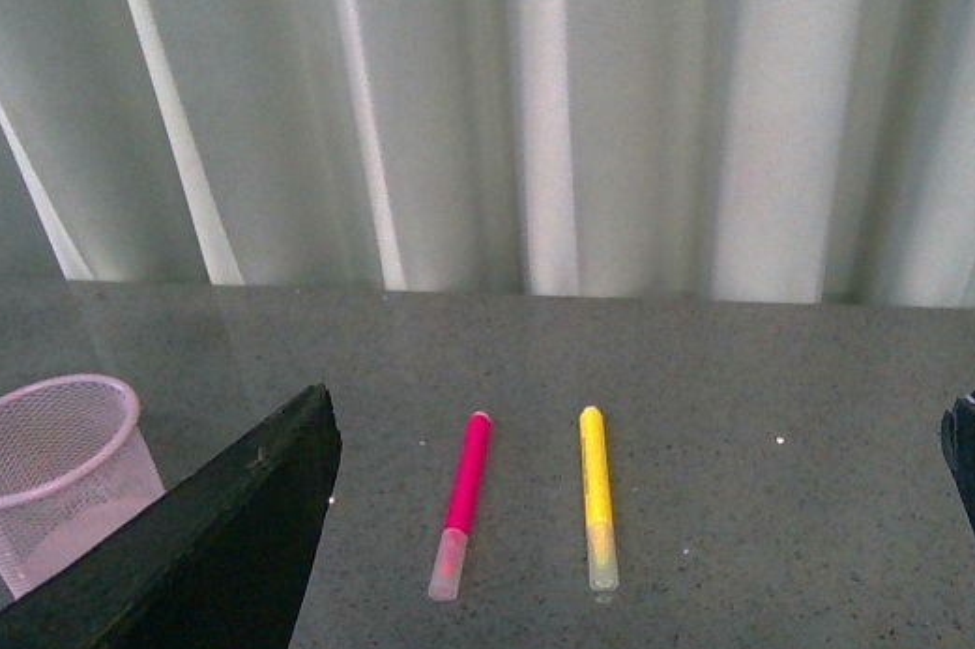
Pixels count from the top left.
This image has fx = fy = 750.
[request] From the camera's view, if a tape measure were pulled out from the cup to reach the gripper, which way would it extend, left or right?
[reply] Right.
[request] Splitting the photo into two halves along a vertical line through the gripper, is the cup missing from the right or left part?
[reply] Right.
